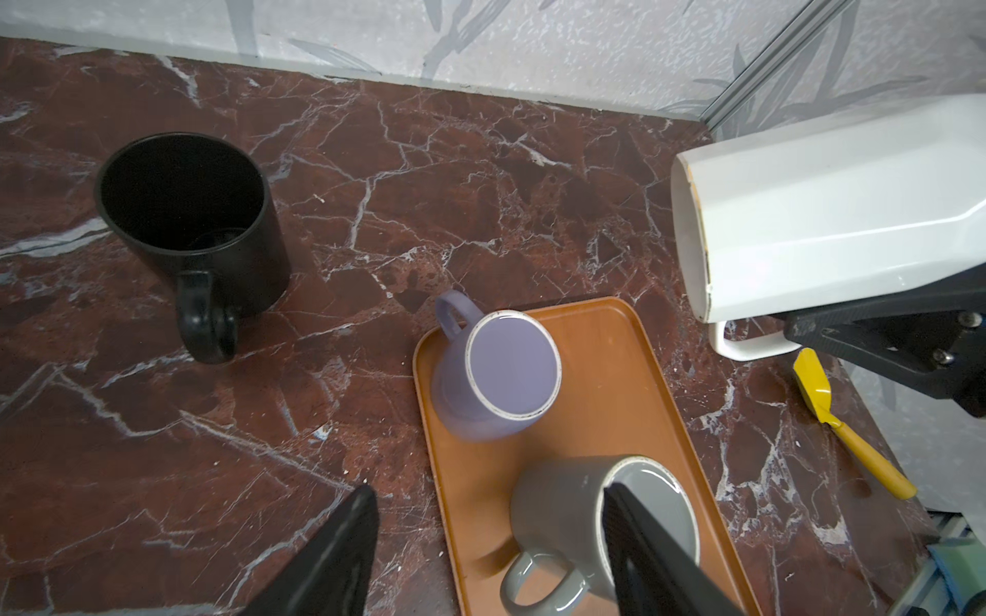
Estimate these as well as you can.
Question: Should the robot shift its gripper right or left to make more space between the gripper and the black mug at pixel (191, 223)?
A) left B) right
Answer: B

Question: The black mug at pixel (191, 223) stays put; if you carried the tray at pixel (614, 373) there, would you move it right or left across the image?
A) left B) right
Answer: A

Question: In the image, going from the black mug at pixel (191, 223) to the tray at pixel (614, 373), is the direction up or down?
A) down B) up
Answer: A

